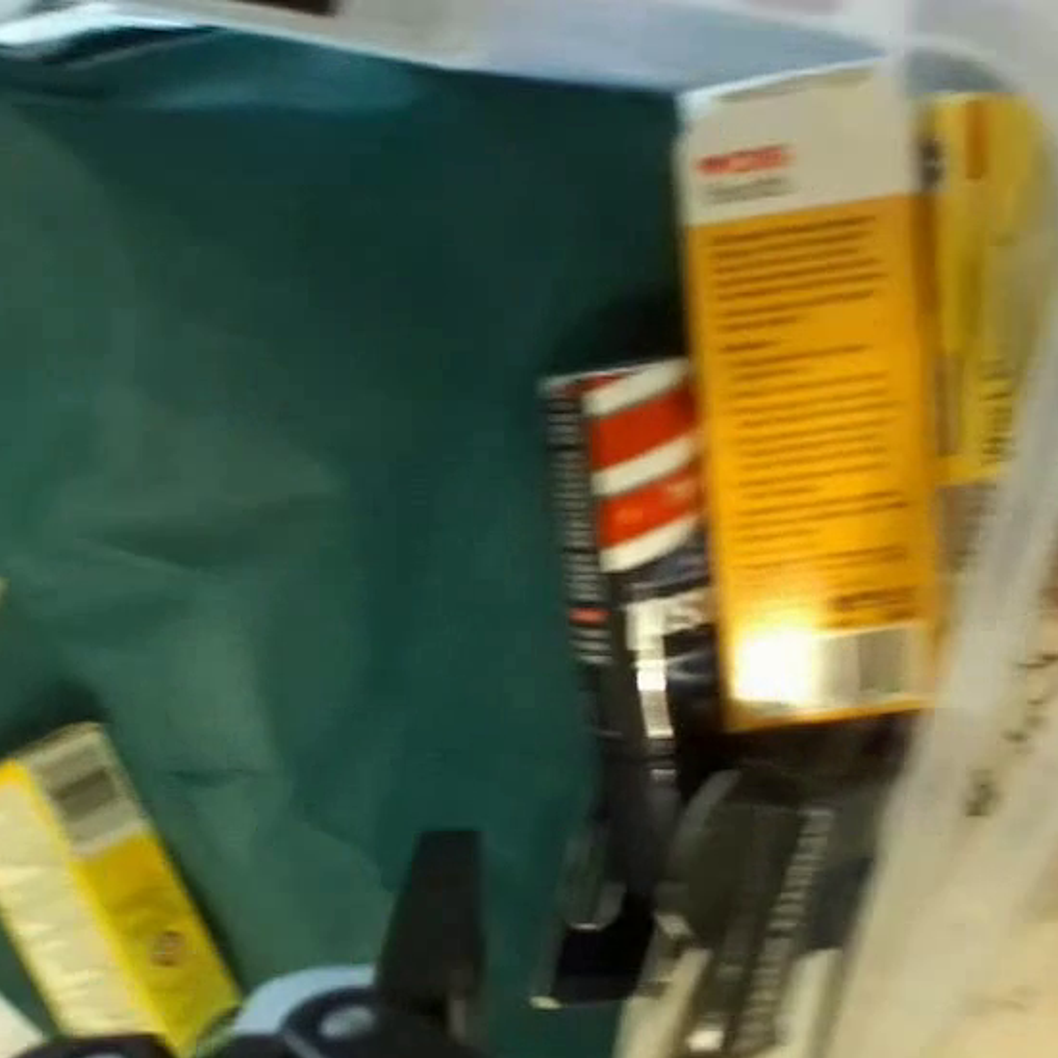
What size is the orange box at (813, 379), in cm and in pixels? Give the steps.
Actual size ≈ 13.6 cm
Edge pixels: (794, 77), (836, 720)
Size in the image = √((836 − 794)² + (720 − 77)²) = 644 px
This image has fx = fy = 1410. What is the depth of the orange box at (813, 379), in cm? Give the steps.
Distance from the camera = focal length × actual size / size in the image = 1410 × 13.6 / 644 = 29.8 cm
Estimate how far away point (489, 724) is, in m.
0.33
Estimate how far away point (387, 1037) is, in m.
0.11
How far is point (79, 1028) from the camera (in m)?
0.40
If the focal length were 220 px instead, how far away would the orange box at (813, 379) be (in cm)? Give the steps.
Distance from the camera = focal length × actual size / size in the image = 220 × 13.6 / 644 = 4.6 cm
